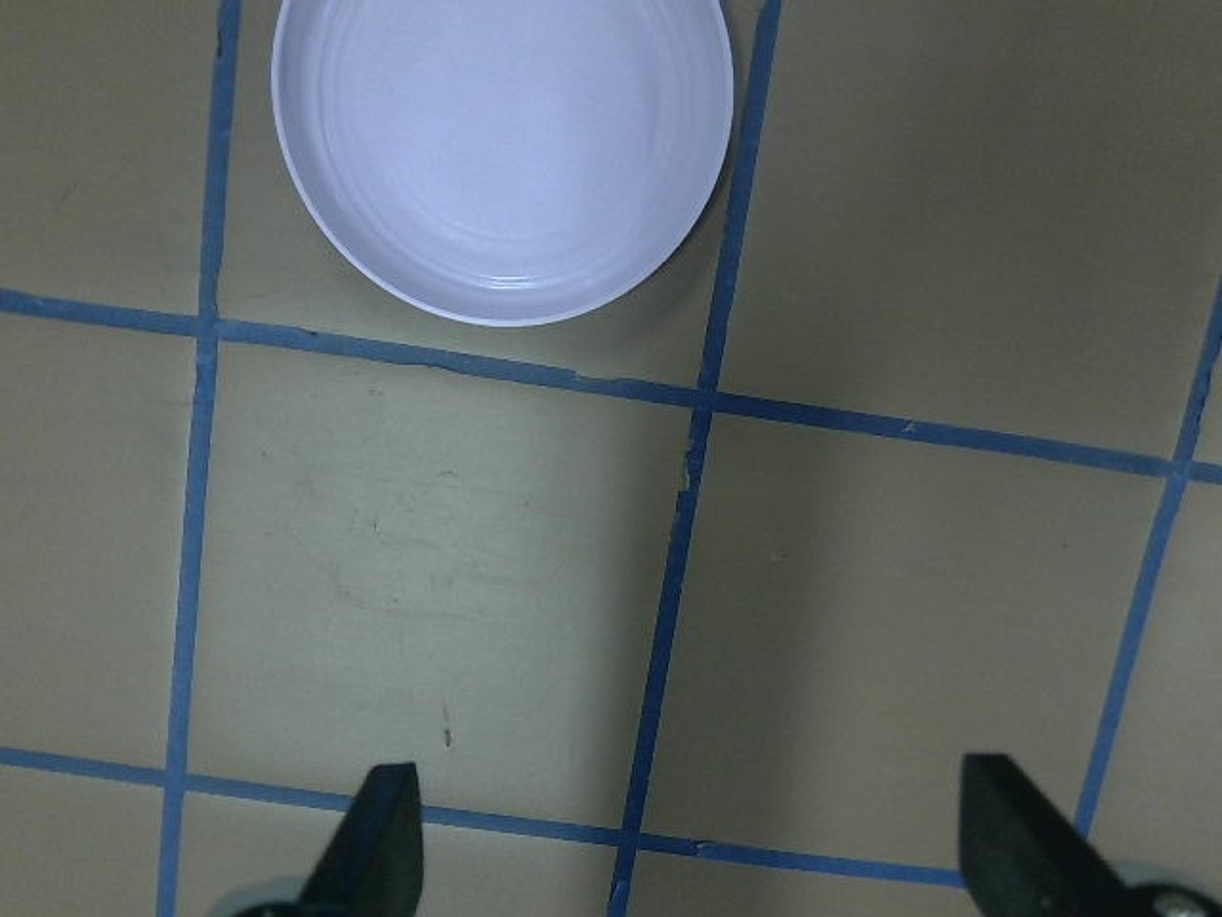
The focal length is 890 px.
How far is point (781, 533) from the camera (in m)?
0.451
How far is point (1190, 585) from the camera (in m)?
0.459
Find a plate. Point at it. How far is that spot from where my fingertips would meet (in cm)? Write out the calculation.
Where the fingertips would meet: pixel (684, 779), depth ≈ 16.0 cm
Plate: pixel (506, 157), depth ≈ 41.2 cm
Forward = object depth - fingertip depth = 41.2 - 16.0 = 25.2 cm
Right of the fingertips ≈ -6.3 cm
Down from the fingertips ≈ -19.9 cm
Distance = √(forward² + right² + down²) = √(25.2² + (-6.3)² + (-19.9)²) = 32.7 cm
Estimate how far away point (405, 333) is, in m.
0.431
